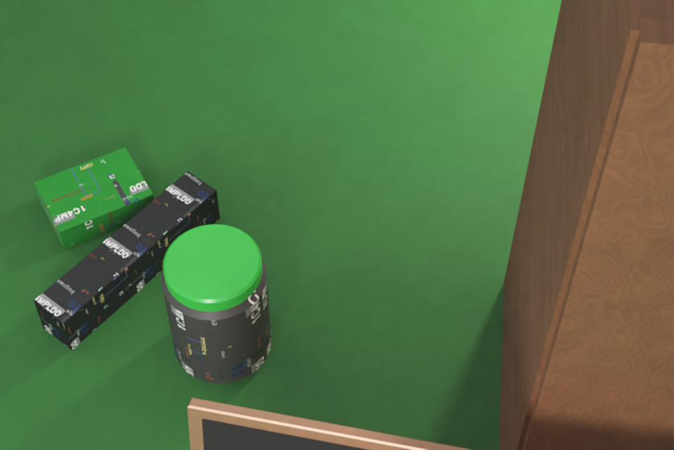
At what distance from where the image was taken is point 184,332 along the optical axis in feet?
2.91

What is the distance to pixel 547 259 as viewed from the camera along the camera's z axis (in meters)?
0.70

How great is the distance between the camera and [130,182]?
41.01 inches

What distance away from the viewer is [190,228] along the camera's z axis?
1.01m

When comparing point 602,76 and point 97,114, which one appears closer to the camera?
point 602,76

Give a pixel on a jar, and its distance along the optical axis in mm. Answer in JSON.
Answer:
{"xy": [217, 303], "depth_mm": 850}

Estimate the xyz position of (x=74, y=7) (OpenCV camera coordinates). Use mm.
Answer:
(-286, -236, 1233)

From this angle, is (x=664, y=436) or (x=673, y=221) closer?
(x=673, y=221)

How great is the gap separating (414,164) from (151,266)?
0.27 meters

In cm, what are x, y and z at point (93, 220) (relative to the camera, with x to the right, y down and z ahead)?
(-21.9, -0.4, 101.7)

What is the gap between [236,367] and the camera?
919 millimetres

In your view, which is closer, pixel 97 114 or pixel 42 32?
pixel 97 114

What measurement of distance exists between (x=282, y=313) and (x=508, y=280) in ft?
0.64

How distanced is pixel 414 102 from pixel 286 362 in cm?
33.0

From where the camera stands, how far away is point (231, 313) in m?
0.86

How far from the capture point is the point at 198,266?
0.87 m

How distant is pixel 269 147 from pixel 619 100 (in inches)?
24.54

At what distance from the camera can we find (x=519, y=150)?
1105mm
